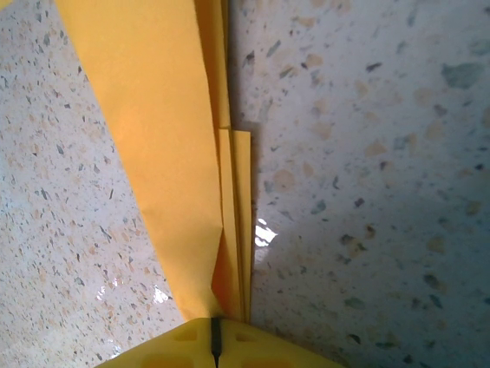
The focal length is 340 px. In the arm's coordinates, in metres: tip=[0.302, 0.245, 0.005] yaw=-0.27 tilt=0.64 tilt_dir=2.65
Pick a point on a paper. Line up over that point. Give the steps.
Paper: at (152, 54)
Spot straight below the gripper: (223, 334)
Gap right in the picture ≈ -0.014 m
Gap up in the picture ≈ 0.072 m
Picture right, in the arm's axes = (cos(yaw), sin(yaw)) = (cos(-0.27), sin(-0.27)) = (0.964, -0.267)
Picture up, in the arm's axes = (-sin(yaw), cos(yaw)) = (0.267, 0.964)
Move = gap right × picture right + gap up × picture up = -0.014 × (0.964, -0.267) + 0.072 × (0.267, 0.964) = (0.006, 0.073) m
Goal = tip + move = (0.302, 0.245) + (0.006, 0.073) = (0.308, 0.318) m
Length of the move = √(0.006² + 0.073²) = 0.073 m
Lined up already (within 0.02 m)? 0.073 ≥ 0.02, so no
